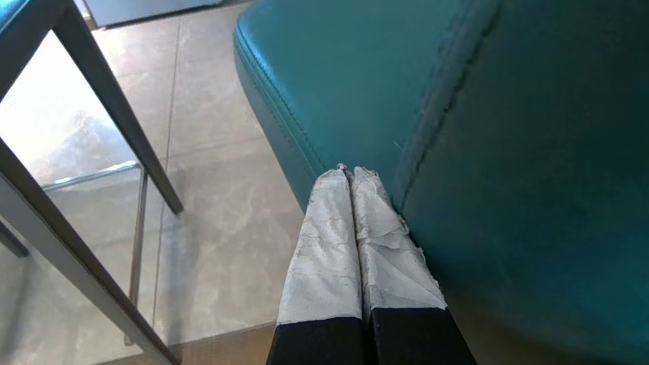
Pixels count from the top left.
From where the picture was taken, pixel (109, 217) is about 108.5 cm away.
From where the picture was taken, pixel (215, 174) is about 117.7 cm away.
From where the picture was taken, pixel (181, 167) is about 121.1 cm away.
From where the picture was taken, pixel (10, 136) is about 143.4 cm away.
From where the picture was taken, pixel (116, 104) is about 81.6 cm away.
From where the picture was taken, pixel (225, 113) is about 140.8 cm away.
